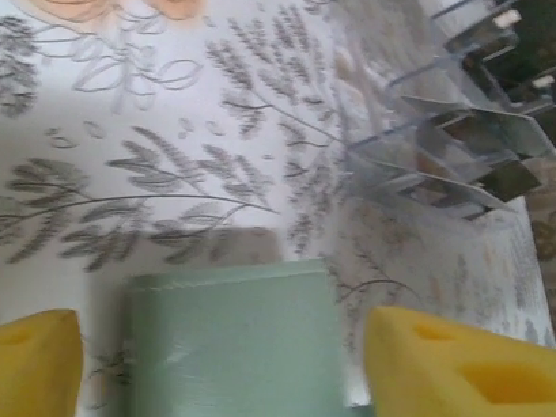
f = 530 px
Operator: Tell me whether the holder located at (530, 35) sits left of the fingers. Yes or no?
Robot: no
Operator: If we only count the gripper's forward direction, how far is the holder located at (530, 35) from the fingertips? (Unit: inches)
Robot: Depth-wise, along the approach, the holder located at (530, 35) lies in front of the fingers by 6.6 in.
